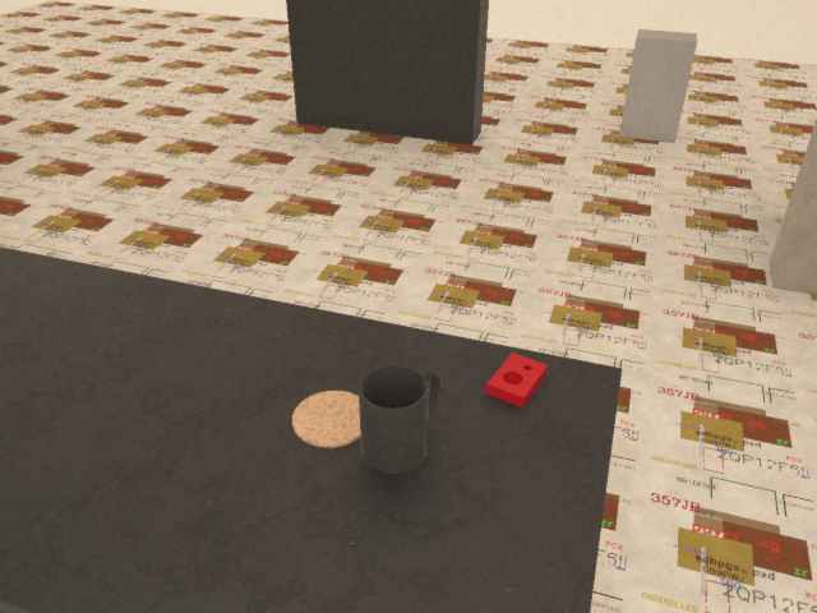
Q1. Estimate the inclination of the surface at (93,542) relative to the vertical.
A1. 90°

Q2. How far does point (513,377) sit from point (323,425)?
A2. 0.238 m

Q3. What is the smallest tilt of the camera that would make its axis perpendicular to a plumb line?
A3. 34°

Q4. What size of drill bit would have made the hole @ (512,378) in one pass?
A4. 0.024 m

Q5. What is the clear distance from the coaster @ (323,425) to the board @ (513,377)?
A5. 0.141 m

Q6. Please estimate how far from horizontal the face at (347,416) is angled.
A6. 0°

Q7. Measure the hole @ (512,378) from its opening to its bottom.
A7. 0.013 m

